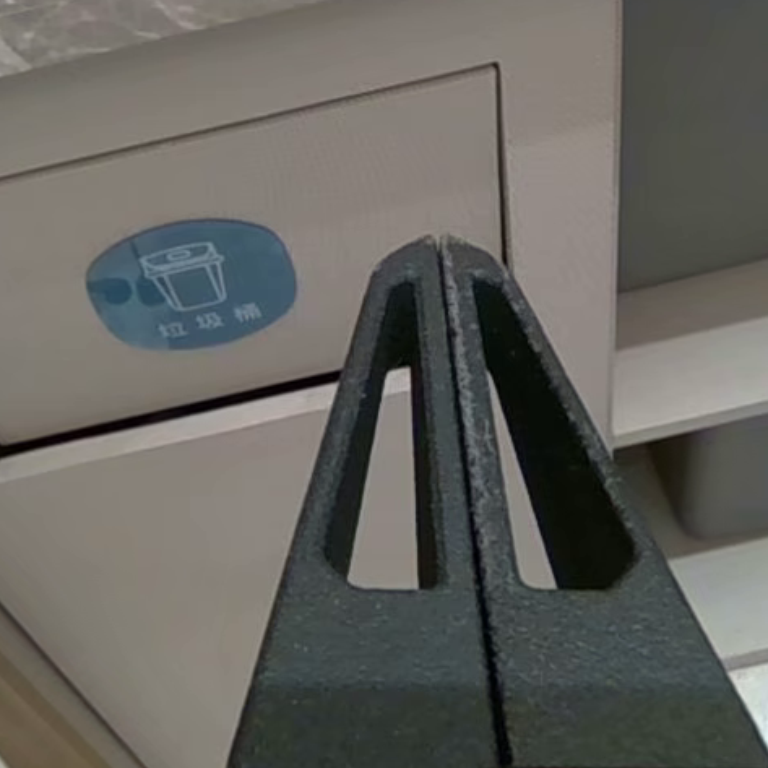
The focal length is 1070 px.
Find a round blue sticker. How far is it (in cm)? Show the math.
Position in the image: (190, 283)
Edges: (93, 304), (292, 264)
Size in the image = √((292 - 93)² + (304 - 264)²) = 203 px
Real size ≈ 9.9 cm
Depth = focal length · real size / size in the image = 1070 · 9.9 / 203 = 52.2 cm
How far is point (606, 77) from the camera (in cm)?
46.2
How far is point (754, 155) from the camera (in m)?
0.680
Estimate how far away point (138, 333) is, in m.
0.548
